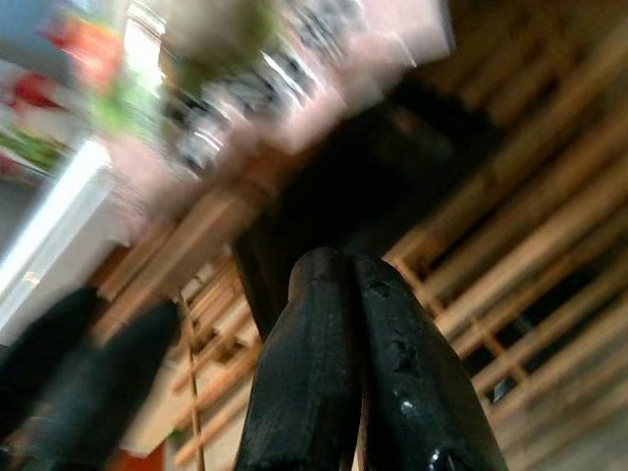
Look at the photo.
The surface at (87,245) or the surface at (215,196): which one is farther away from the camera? surface at (87,245)
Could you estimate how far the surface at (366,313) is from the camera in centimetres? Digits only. 6.8
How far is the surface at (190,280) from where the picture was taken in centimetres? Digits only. 17.0
